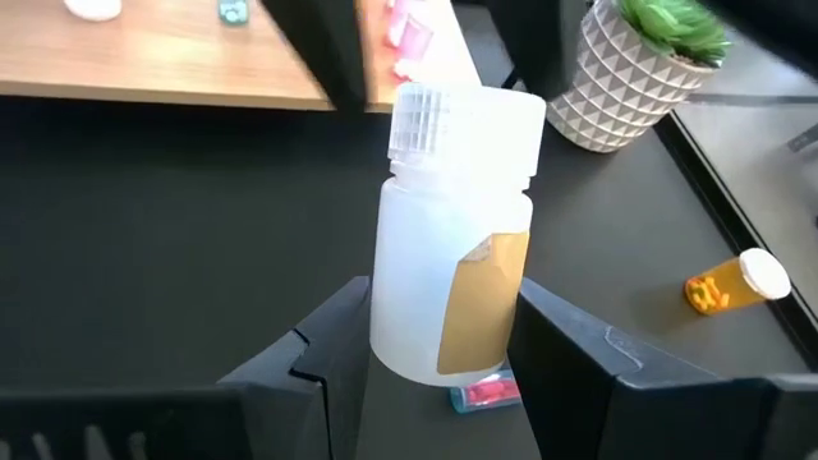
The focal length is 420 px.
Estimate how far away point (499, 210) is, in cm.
7.9
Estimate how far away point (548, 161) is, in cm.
43.8
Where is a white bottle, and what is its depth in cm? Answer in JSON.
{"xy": [450, 230], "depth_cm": 7.8}
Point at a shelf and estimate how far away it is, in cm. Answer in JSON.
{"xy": [168, 64], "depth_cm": 29.5}
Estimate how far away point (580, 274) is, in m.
0.38
